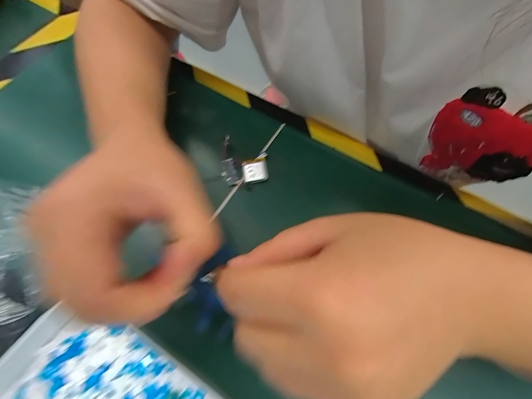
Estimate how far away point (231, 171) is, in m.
0.26
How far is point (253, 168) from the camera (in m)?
0.26
